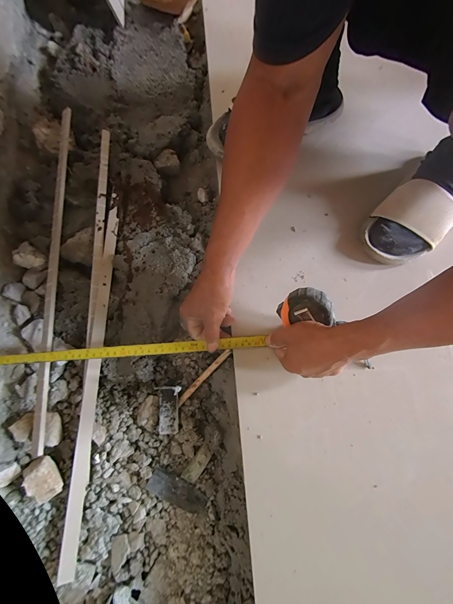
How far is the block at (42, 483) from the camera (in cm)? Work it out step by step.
Opposite edges: (32, 461), (51, 499)
True size ≈ 6.0 cm
Size in pixels = √((51 − 32)² + (499 − 461)²) = 42 px
Focal length ≈ 260 px
Distance from the camera = focal length × true size ÷ size in pixels = 260 × 6.0 ÷ 42 = 37.1 cm
